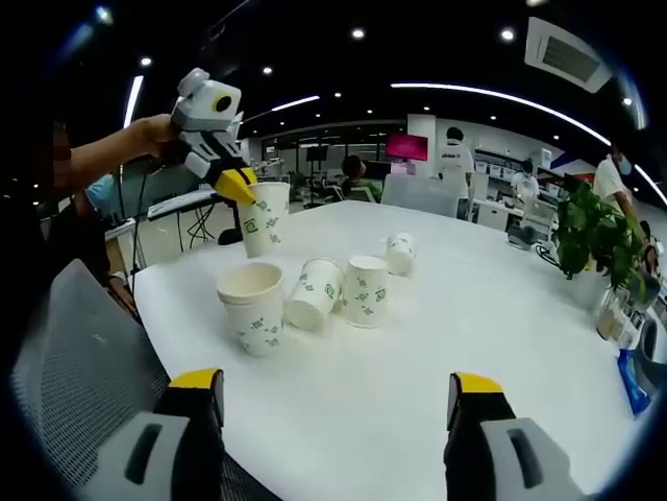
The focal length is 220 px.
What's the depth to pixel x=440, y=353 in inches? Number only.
8.4
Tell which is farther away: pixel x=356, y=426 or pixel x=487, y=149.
pixel x=487, y=149
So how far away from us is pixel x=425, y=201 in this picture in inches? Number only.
44.7
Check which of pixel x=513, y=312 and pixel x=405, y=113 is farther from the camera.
pixel x=405, y=113
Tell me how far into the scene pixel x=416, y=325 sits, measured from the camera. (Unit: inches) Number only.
10.1
